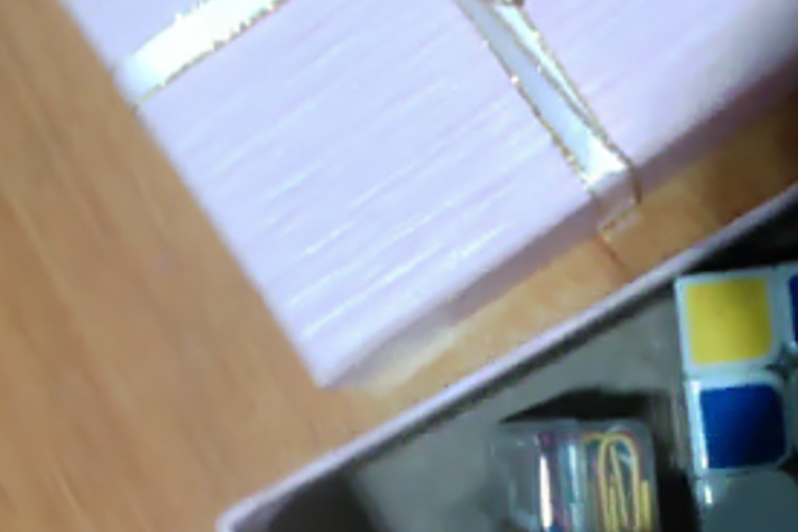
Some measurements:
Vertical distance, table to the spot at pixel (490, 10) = 3.6 cm.
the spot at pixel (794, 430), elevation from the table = 5.8 cm.
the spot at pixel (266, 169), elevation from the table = 3.5 cm.
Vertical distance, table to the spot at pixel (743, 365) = 5.9 cm.
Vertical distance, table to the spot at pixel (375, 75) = 3.5 cm.
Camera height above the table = 29.7 cm.
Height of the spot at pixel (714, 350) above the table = 5.9 cm.
